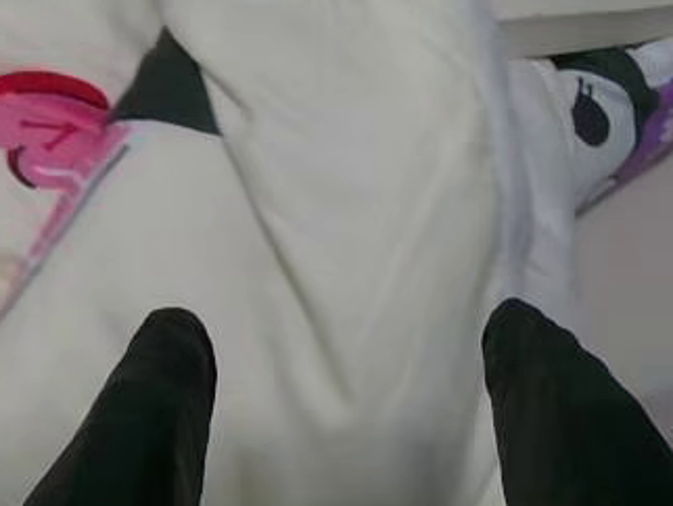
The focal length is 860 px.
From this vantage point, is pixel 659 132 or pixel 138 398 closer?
pixel 138 398

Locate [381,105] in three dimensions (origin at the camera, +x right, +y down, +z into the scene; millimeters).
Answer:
(12, -40, 232)

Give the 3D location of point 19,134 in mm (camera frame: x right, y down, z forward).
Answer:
(-121, -45, 319)

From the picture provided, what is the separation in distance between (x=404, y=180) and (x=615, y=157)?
148mm

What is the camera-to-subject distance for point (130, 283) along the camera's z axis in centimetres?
24.0

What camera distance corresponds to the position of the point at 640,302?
361mm

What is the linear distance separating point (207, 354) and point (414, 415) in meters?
0.132

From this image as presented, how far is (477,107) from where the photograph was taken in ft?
0.772

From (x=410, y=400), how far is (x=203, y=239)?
7.2 centimetres

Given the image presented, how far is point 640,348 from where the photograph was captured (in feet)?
1.158

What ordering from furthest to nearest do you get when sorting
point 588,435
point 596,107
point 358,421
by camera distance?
point 596,107 → point 358,421 → point 588,435

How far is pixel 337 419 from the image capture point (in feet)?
0.755

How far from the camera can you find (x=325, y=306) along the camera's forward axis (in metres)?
0.227

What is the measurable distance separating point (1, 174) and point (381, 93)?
15.9 cm

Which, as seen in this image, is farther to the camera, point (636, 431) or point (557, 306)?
point (557, 306)

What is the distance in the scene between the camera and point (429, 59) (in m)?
0.235

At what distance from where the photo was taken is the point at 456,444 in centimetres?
23.9
